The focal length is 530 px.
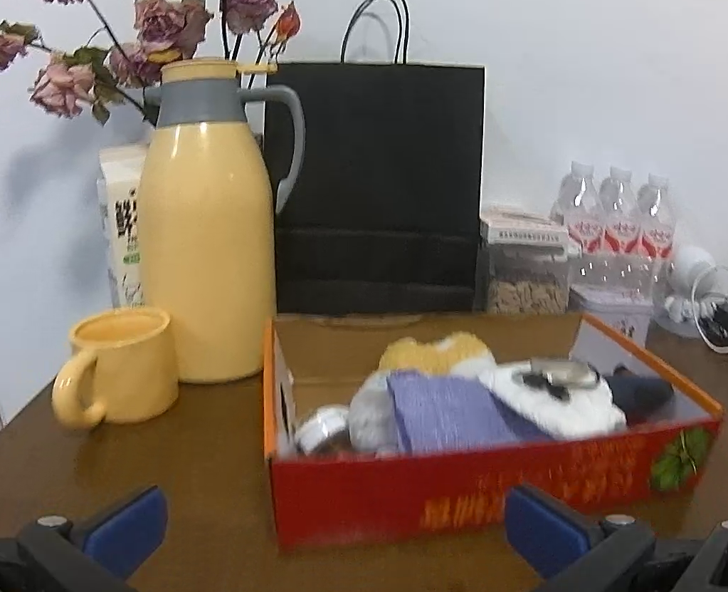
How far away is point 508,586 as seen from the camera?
0.854 ft

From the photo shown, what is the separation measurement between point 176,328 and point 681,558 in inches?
18.37

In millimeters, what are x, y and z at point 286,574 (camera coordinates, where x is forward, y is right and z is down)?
(269, -43, 157)

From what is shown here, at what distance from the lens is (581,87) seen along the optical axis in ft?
2.164

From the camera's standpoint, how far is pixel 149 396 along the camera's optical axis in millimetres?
425

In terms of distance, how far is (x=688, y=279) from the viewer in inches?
26.21

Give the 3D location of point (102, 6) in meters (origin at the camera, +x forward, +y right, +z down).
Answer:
(0.613, -0.362, -0.428)

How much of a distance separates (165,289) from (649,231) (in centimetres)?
62.3

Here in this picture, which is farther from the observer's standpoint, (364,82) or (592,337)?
(364,82)

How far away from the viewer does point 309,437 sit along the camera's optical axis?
0.364m

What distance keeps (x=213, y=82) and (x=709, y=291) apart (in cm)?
72.3

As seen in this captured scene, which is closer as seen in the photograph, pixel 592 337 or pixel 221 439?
pixel 221 439

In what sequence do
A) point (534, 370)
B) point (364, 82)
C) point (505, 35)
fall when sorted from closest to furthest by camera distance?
1. point (534, 370)
2. point (364, 82)
3. point (505, 35)

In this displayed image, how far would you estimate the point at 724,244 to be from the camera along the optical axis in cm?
71.8

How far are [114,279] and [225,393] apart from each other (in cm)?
20.4

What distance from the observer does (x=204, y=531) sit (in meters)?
0.301

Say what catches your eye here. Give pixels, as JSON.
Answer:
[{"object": "tabletop", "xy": [178, 527]}]

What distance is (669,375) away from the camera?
38.3 cm
